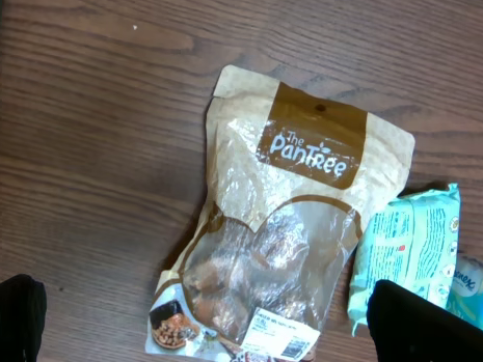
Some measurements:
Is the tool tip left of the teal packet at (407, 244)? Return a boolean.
True
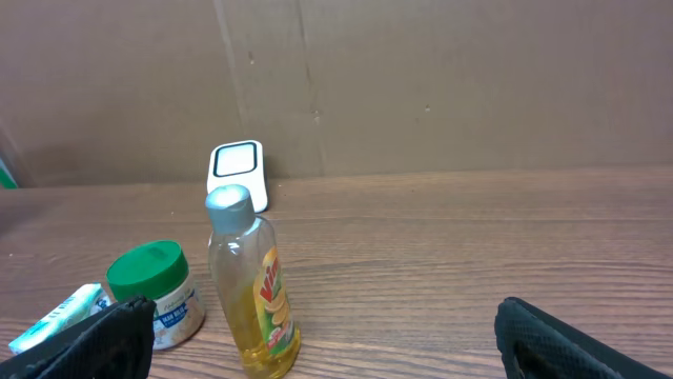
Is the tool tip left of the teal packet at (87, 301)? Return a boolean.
False
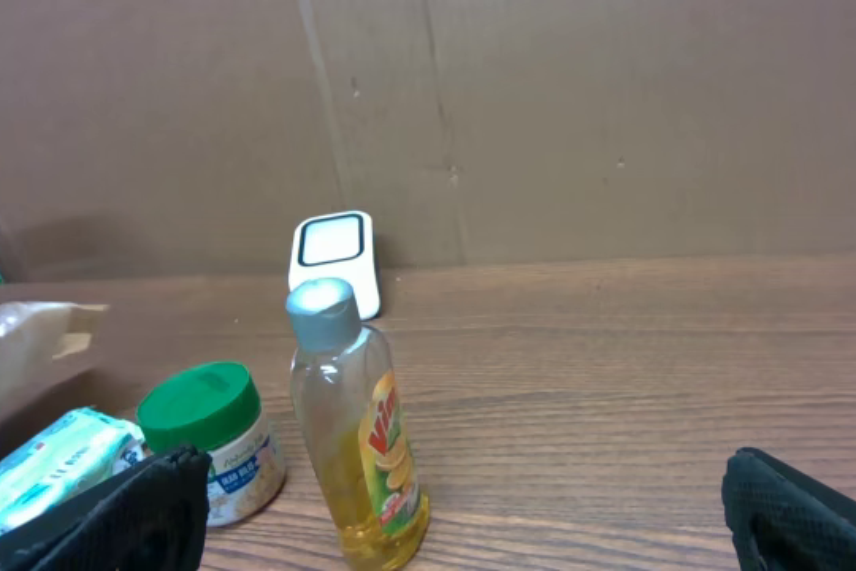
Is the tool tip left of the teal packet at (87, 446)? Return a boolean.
False
